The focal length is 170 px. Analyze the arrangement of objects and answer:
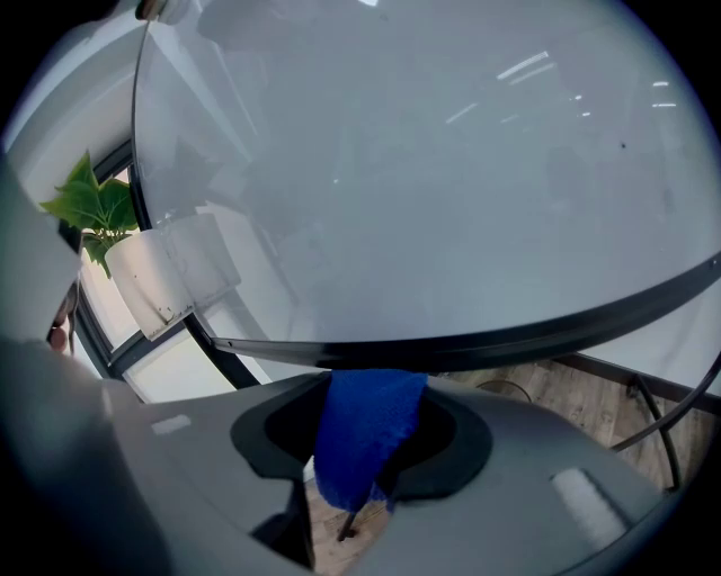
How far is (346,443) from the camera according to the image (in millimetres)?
63

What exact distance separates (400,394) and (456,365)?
0.032 metres

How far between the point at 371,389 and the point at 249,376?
280 millimetres

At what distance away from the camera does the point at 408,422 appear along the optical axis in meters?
0.065

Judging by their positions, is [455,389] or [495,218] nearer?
[495,218]

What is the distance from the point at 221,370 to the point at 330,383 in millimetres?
248

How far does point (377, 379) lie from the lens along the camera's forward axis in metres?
0.080

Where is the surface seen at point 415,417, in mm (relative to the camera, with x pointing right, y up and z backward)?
(25, -63, -68)

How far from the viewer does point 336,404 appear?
78mm

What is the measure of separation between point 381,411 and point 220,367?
27.9 cm

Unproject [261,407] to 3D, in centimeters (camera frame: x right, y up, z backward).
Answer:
(-4.2, -5.0, -5.6)

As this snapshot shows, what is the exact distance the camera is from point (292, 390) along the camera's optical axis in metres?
0.072

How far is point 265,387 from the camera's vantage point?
7.1 centimetres

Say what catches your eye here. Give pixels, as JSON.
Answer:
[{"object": "blue cloth", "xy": [366, 433]}]

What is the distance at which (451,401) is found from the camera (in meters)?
0.062

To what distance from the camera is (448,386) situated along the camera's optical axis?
0.244 feet

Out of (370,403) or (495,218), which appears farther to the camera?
(370,403)
